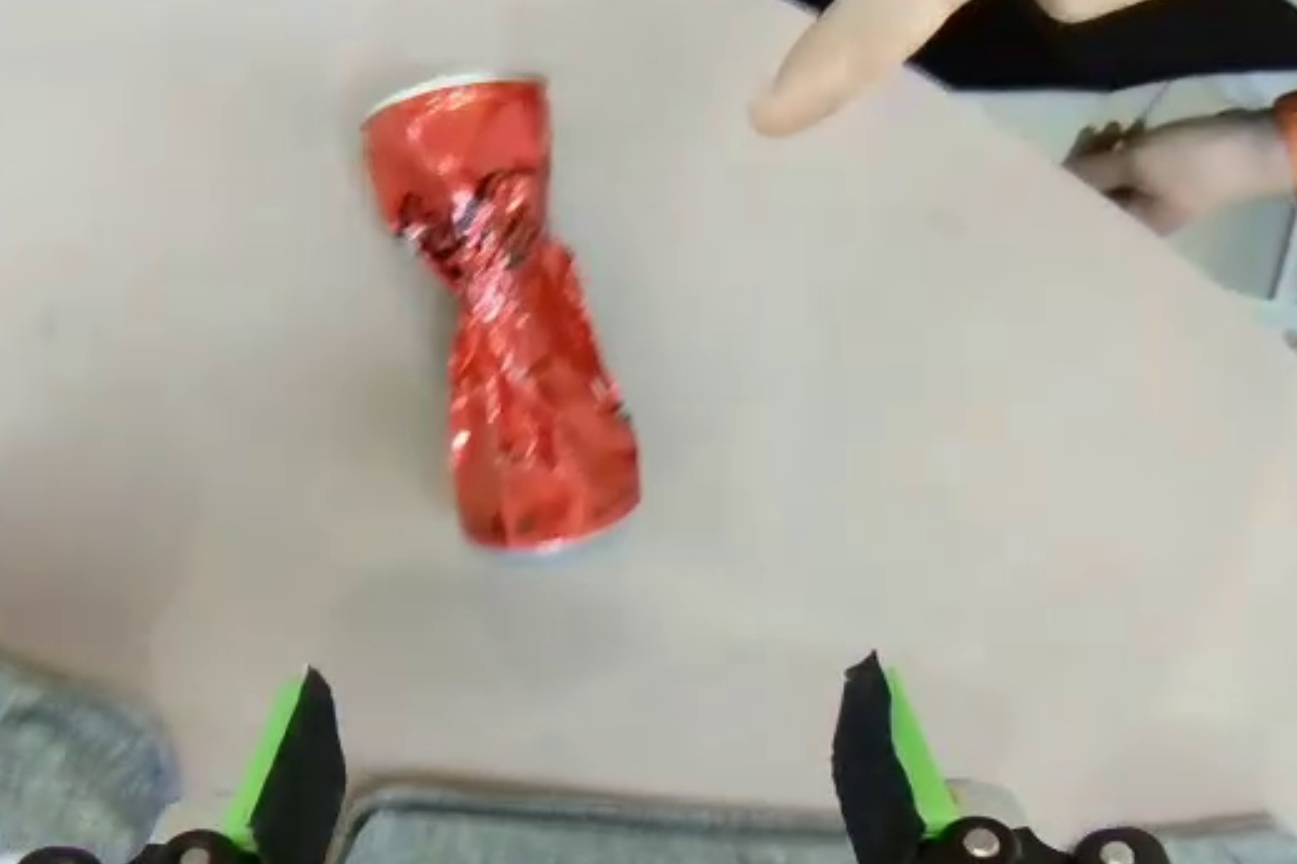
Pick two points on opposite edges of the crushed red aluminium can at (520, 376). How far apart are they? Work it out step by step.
Real size ≈ 11.9 cm
Edge pixels: (444, 81), (564, 544)
Apparent size = sqrt((564 - 444)^2 + (544 - 81)^2) = 478 px
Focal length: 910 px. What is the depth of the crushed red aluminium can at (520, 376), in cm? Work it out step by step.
Depth = focal length * real size / apparent size = 910 * 11.9 / 478 = 22.7 cm
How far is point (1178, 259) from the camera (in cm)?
32.7
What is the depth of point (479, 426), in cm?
23.4
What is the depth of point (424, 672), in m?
0.289
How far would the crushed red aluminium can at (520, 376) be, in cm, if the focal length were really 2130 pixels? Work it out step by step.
Depth = focal length * real size / apparent size = 2130 * 11.9 / 478 = 53.0 cm
